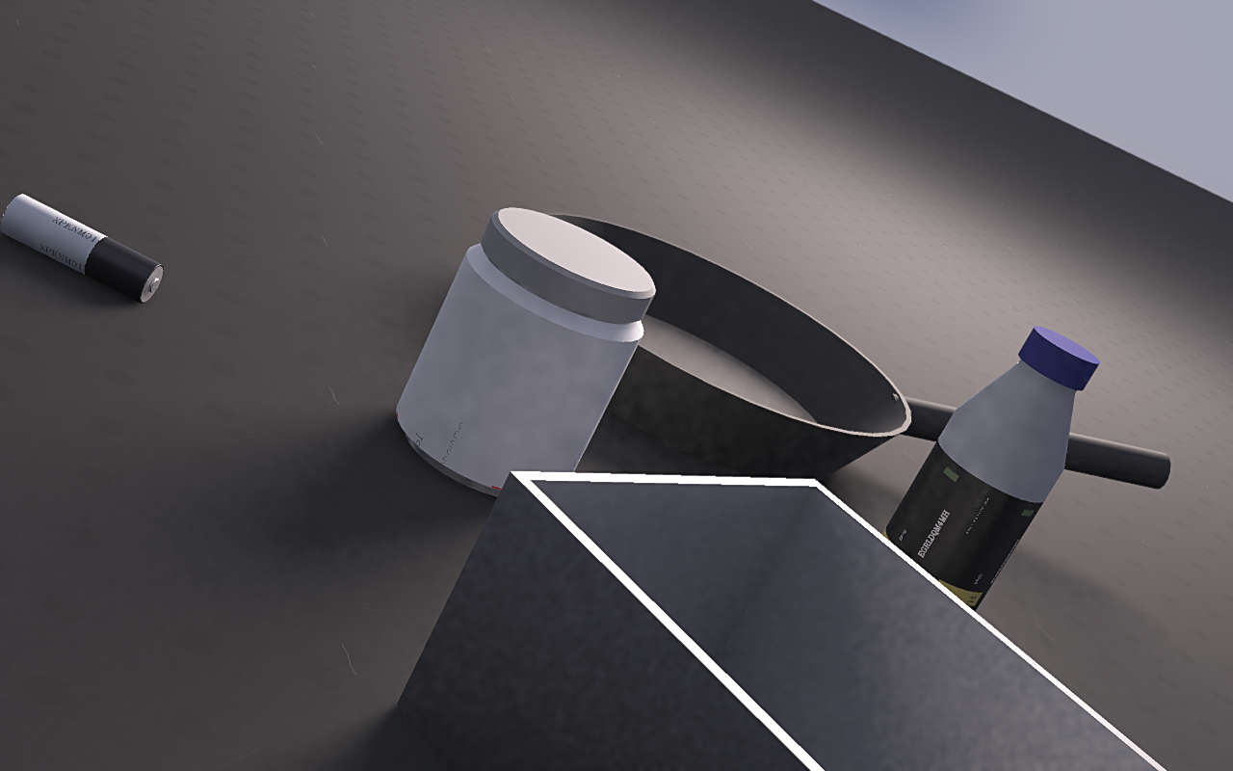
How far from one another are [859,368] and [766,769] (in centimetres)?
55.9

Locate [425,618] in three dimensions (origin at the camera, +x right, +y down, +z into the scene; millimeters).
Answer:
(-64, 78, 515)

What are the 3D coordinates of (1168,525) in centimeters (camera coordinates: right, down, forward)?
(38.6, 9.8, 106.8)

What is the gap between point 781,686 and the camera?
54.6 cm

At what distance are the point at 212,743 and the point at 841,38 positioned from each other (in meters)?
3.936

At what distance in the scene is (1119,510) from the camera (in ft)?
3.430

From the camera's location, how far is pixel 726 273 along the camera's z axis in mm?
954

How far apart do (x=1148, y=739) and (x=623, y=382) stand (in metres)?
0.297

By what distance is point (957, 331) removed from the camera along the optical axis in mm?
1338

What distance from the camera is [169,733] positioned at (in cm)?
40.5

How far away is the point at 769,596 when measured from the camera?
0.553m

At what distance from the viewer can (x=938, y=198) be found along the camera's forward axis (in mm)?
2081

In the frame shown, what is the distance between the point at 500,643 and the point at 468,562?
26 millimetres

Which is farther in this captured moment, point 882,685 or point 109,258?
point 109,258

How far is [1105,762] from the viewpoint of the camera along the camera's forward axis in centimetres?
46.5

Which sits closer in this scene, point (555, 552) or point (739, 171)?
point (555, 552)

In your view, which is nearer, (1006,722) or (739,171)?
(1006,722)

